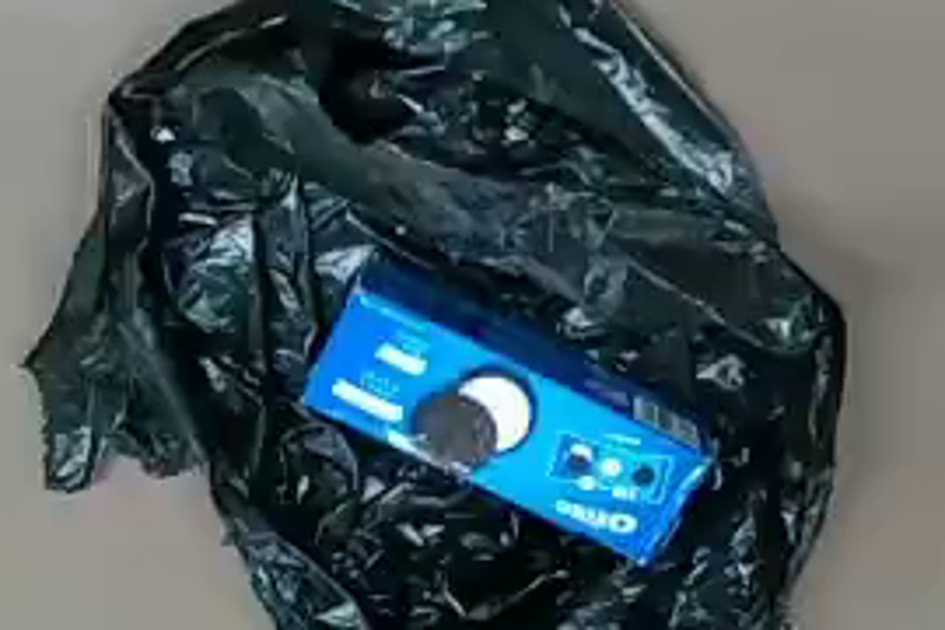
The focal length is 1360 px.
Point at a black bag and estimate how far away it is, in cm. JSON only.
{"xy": [439, 106], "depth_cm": 53.0}
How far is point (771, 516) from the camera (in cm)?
63.2
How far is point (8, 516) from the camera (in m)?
0.665
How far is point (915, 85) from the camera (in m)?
0.615
